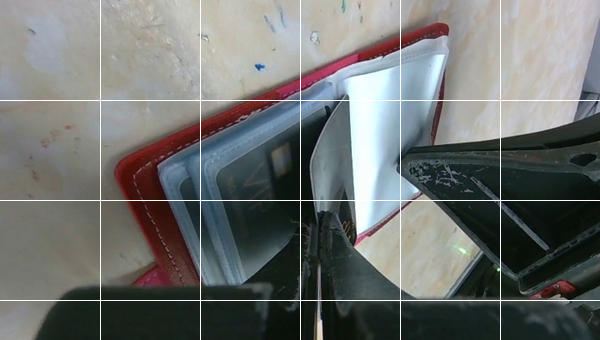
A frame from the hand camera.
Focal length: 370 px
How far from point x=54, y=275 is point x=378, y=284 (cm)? about 9 cm
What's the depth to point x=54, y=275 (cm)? about 11 cm
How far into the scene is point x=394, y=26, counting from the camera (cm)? about 16 cm
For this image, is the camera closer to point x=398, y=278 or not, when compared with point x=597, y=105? yes
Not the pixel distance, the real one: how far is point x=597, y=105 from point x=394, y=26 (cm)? about 53 cm
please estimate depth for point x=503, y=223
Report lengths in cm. about 18 cm
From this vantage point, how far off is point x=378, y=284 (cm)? about 8 cm
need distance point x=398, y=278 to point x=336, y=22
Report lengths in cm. about 19 cm
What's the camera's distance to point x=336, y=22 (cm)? about 14 cm
